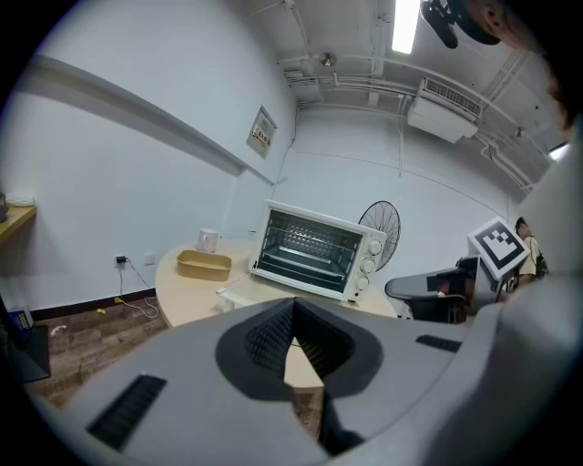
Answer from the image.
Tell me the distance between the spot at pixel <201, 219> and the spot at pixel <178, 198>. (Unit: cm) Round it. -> 32
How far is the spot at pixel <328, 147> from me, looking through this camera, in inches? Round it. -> 73
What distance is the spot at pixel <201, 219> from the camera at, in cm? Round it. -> 119
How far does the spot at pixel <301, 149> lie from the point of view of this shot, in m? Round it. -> 1.96
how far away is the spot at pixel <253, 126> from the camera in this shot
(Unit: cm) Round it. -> 128
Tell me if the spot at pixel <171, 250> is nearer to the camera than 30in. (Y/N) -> Y.
